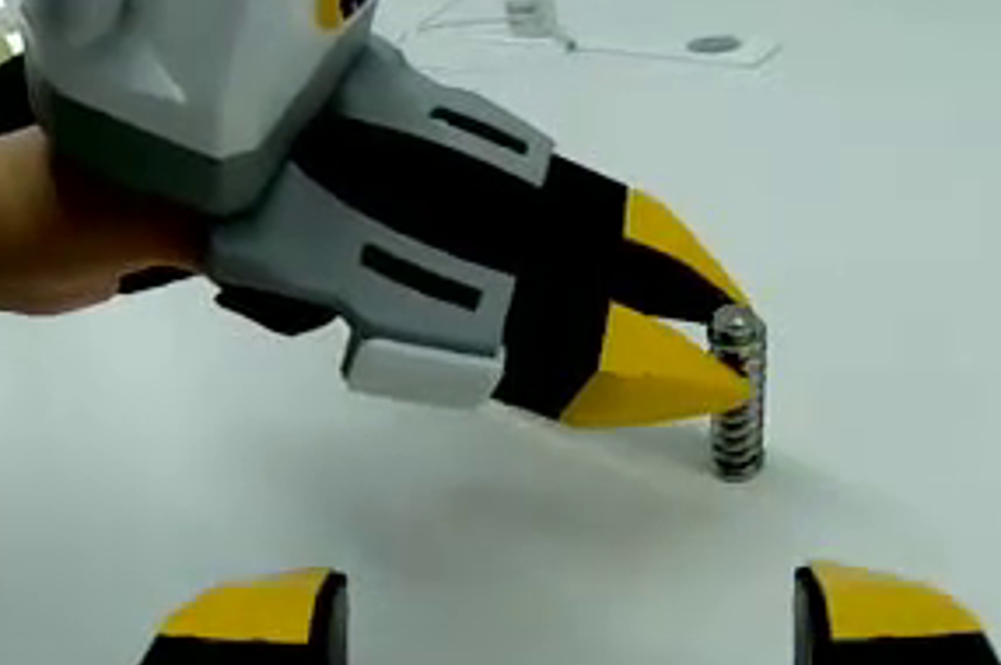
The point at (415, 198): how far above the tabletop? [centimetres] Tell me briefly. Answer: Relative to the tabletop, the height of the point at (415, 198) is 9.7 cm.
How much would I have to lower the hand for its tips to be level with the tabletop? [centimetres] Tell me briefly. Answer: To bring its tips level with the tabletop, the hand must descend 6.1 cm.
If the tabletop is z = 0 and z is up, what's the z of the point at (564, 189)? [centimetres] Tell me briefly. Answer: Relative to the tabletop, the height of the point at (564, 189) is 8.8 cm.
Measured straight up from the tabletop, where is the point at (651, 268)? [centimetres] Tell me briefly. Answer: Measured up from the tabletop, the point at (651, 268) is at 6.6 cm.
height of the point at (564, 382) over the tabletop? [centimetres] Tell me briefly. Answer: Relative to the tabletop, the height of the point at (564, 382) is 6.7 cm.
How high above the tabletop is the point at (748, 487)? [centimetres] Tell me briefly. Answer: The point at (748, 487) is 0.0 cm above the tabletop.
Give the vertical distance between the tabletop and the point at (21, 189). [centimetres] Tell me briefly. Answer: Relative to the tabletop, the height of the point at (21, 189) is 13.6 cm.
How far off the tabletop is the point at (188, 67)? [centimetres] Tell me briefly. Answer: Relative to the tabletop, the height of the point at (188, 67) is 15.4 cm.
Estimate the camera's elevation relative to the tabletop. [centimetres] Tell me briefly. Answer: The camera is 17.9 cm above the tabletop.
